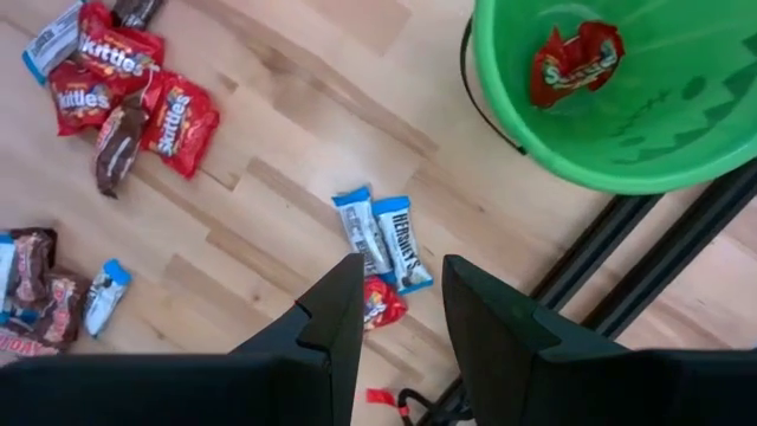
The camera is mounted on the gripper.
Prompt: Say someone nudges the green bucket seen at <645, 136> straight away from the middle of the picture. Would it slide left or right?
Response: Right

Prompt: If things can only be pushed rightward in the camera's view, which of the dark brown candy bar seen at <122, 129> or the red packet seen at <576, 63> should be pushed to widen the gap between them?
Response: The red packet

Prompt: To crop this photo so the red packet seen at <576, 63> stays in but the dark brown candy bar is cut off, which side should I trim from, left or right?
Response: Left

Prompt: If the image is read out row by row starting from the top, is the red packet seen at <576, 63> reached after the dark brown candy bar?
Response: No

